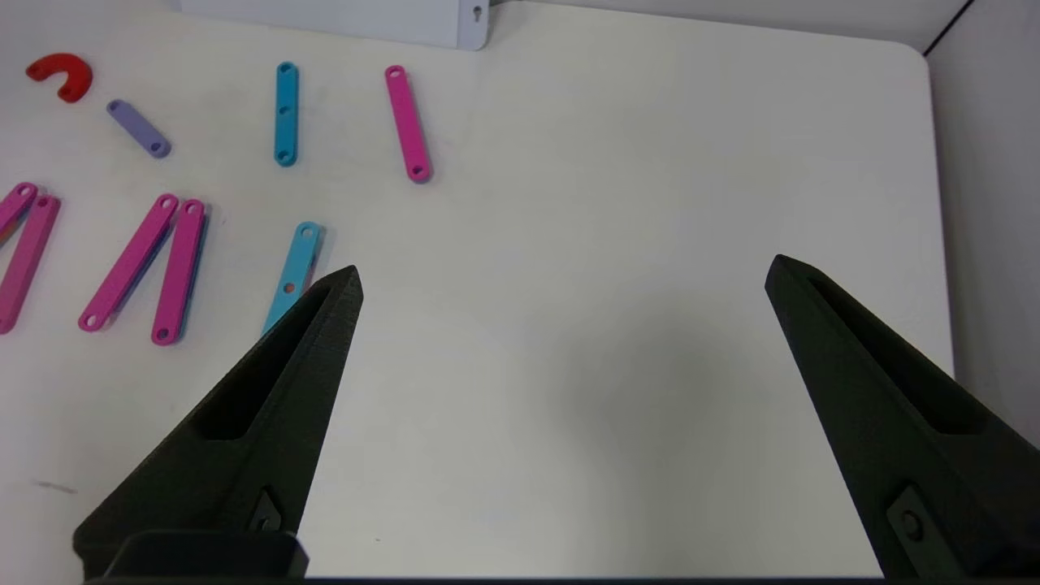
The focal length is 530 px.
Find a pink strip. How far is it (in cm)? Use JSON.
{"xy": [102, 305], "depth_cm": 42.2}
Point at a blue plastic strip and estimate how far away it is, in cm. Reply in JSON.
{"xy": [287, 108], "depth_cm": 49.5}
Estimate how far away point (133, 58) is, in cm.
53.3
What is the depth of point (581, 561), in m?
0.348
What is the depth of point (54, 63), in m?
0.531
